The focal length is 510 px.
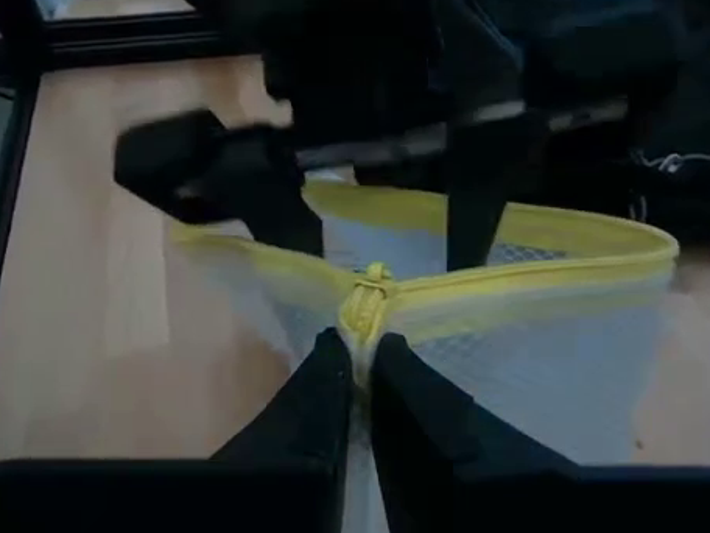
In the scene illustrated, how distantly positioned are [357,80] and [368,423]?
0.126 metres

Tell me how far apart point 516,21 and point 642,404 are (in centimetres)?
40.7

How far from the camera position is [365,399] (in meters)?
0.094

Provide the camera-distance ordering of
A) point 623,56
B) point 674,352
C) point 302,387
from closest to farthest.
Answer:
point 302,387
point 623,56
point 674,352

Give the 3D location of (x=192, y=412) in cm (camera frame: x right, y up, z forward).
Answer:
(-10.0, -8.9, 30.2)

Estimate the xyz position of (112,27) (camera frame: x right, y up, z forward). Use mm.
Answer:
(-267, 264, 535)

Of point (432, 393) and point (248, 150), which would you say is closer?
point (432, 393)

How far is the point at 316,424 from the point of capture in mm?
66

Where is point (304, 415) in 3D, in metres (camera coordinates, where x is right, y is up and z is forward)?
(-0.007, -0.020, 0.069)

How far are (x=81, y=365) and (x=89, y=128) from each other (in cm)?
25.4

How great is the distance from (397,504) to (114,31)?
60.6 cm

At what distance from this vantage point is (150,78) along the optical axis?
515 millimetres

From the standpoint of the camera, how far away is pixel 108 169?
0.428 m

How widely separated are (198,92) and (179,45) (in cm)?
7.5

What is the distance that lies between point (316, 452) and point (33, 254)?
0.388m

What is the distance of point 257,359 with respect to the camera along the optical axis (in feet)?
1.085

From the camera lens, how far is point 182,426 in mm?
296

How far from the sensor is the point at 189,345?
1.085 ft

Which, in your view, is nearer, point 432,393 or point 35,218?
point 432,393

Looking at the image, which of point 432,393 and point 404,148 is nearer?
point 432,393

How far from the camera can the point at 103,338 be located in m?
0.327

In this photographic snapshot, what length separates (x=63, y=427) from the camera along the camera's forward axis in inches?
11.27

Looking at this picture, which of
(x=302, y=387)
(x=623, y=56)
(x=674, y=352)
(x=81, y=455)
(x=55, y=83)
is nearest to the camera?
(x=302, y=387)
